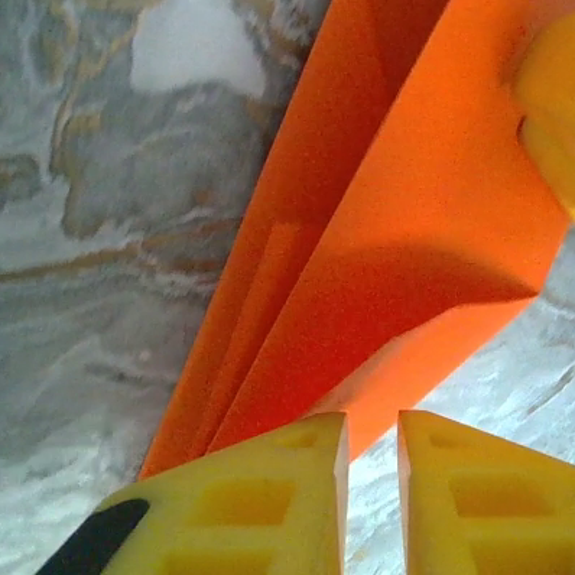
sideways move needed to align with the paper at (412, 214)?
Approximately 0.8 cm right.
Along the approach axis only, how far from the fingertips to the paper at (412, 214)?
Something like 2.8 cm.
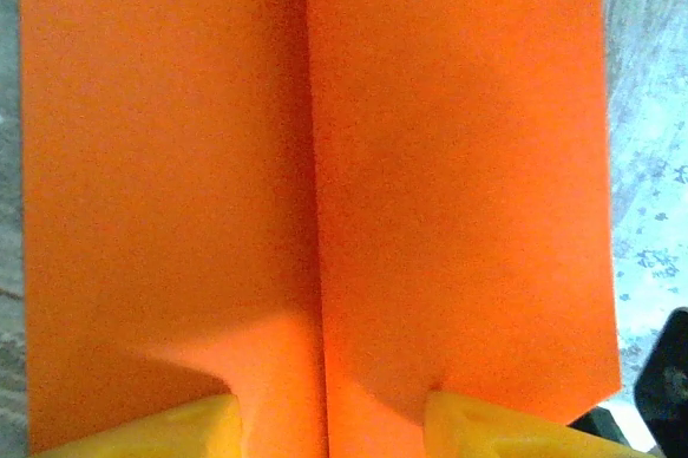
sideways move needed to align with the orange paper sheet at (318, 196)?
Approximately 0.3 cm left.
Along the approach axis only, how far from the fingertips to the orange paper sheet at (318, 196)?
Something like 2.4 cm.
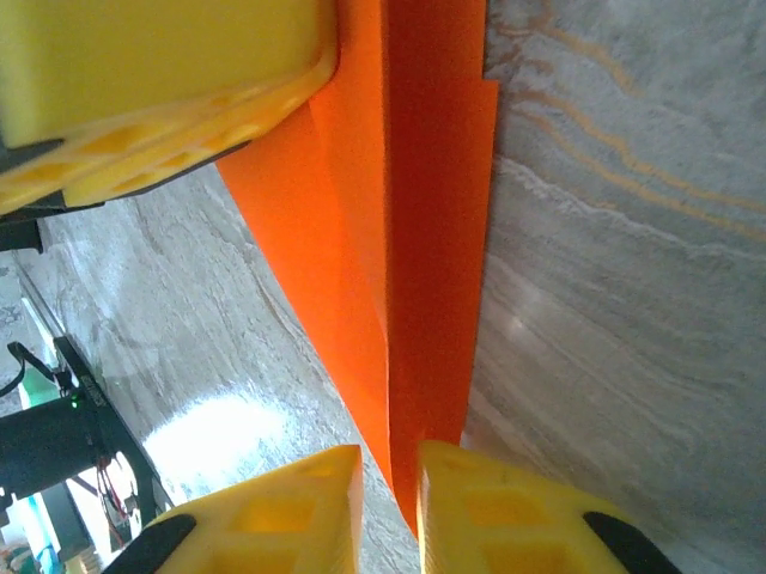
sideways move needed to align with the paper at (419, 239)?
Approximately 0.5 cm right.
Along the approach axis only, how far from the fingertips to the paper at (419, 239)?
Something like 0.7 cm.
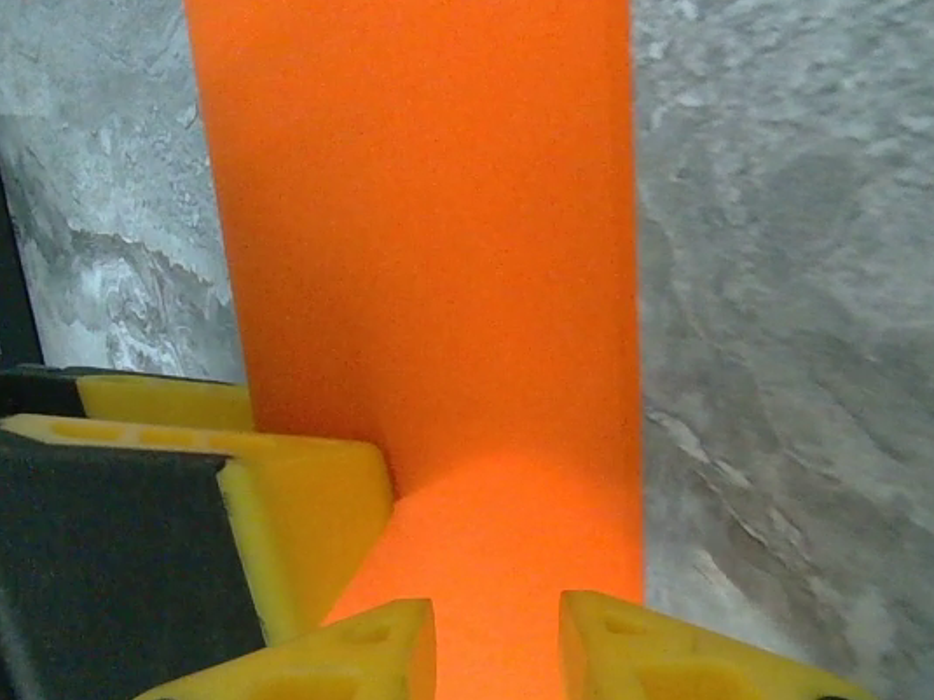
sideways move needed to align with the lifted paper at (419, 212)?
Approximately 1.3 cm left.
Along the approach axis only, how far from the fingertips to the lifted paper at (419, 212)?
Something like 5.1 cm.
